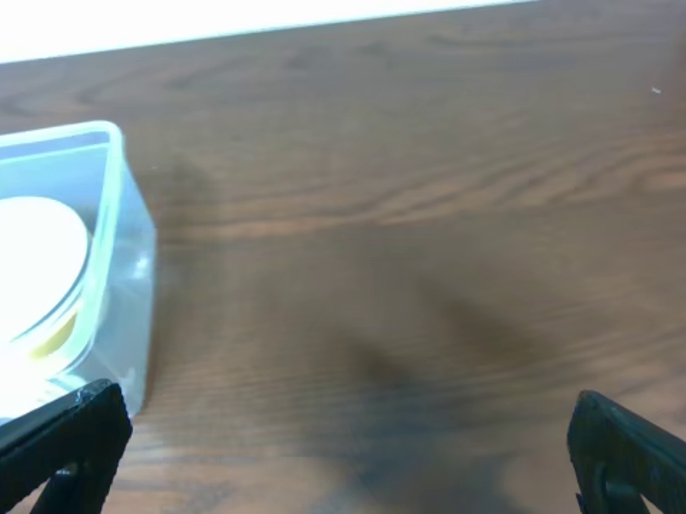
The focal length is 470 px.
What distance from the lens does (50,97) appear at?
51.2 centimetres

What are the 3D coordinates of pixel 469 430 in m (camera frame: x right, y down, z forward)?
(0.073, 0.101, 0.269)

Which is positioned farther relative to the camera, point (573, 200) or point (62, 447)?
point (573, 200)

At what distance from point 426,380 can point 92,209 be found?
27.2cm

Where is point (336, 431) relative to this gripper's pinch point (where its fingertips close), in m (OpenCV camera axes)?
(-0.003, 0.069, 0.178)

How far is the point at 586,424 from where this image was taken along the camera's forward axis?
0.295 ft

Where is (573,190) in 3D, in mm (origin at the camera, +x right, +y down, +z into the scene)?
(190, -55, 381)

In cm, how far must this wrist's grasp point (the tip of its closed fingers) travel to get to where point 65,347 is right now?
17.8

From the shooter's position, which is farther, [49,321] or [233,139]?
[233,139]

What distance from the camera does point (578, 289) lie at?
322 millimetres

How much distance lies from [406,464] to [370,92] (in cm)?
36.5

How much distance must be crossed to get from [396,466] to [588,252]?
0.210m

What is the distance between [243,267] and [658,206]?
1.076 ft

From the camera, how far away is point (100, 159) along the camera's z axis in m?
0.317

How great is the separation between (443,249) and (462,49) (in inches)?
11.58

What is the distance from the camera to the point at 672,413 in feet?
0.877

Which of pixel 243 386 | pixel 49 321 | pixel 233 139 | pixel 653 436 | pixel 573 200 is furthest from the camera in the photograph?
pixel 233 139

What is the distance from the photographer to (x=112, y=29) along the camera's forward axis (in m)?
0.552

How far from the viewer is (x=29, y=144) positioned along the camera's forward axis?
0.997 feet

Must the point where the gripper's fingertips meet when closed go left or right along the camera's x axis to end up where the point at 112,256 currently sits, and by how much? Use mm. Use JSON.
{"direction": "left", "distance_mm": 127}

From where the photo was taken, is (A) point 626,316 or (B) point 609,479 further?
(A) point 626,316

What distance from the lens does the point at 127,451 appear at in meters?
0.273

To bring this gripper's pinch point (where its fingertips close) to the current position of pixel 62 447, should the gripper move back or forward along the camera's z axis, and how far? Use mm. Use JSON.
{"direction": "back", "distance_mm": 19}

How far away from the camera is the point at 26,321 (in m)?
0.300

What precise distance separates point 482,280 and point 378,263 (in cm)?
7.6

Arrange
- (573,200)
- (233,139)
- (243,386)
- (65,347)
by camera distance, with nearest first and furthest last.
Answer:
(65,347) → (243,386) → (573,200) → (233,139)

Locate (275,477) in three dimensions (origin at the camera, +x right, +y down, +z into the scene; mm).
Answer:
(-38, 124, 260)
